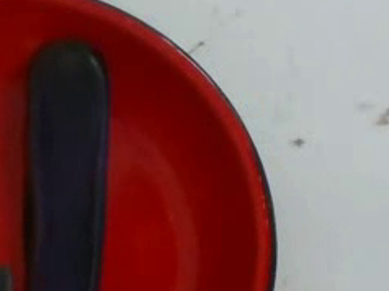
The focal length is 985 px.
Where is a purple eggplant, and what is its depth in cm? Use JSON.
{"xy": [62, 221], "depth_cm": 41.6}
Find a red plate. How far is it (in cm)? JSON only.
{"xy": [196, 188], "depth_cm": 45.8}
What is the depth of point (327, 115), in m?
0.492
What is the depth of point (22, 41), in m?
0.486
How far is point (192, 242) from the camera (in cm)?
45.0
